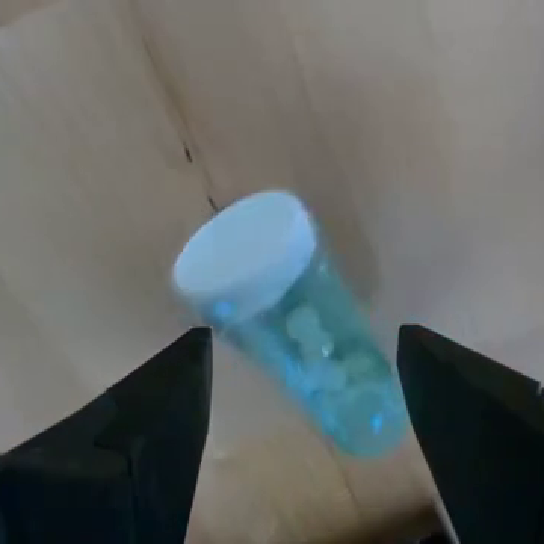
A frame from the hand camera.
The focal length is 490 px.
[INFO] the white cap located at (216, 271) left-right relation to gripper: left
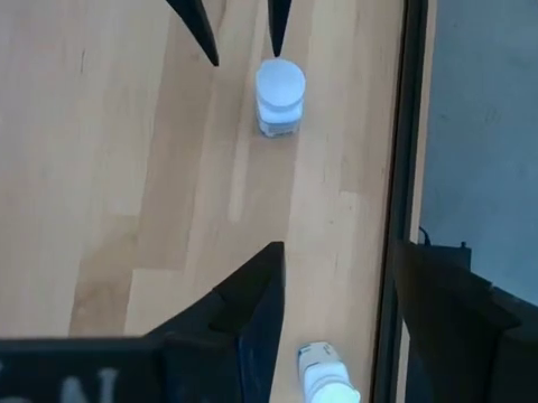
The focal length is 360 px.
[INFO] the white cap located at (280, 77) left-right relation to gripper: left
